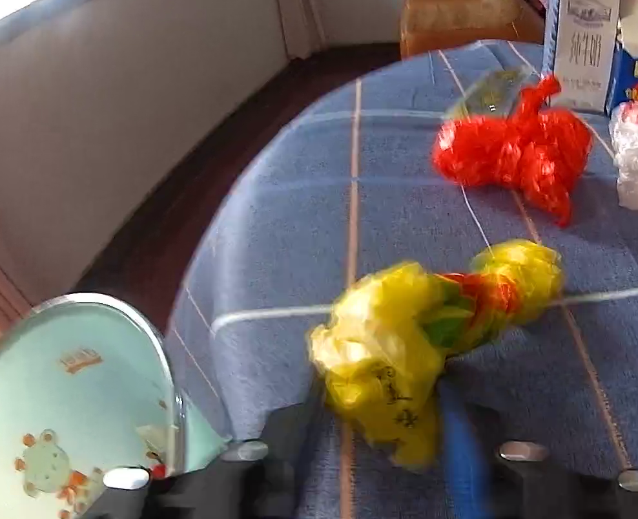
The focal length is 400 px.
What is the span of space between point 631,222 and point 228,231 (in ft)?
0.74

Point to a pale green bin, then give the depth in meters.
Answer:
(59,436), 0.260 meters

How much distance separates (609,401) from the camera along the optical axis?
0.352ft

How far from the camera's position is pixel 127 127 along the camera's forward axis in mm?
1257

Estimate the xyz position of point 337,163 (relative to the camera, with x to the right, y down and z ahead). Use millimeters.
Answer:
(10, -60, 243)

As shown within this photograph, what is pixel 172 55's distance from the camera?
1.39 meters

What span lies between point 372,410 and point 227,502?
51mm

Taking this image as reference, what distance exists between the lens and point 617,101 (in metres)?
0.24

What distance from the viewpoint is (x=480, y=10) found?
0.87 metres

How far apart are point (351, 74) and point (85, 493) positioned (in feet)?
7.89

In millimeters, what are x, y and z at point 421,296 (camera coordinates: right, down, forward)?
(28, 10, 105)

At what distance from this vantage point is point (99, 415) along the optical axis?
0.913ft

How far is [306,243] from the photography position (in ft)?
0.63

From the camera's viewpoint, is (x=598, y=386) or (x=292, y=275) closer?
(x=598, y=386)

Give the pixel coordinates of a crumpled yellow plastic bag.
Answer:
(421,333)

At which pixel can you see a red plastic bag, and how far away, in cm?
[518, 148], 17.6 cm

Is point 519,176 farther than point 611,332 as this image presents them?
Yes

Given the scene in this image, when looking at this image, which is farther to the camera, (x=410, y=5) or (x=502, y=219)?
(x=410, y=5)

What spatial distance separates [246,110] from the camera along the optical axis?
1925 mm

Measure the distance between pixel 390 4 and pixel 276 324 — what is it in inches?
101.27
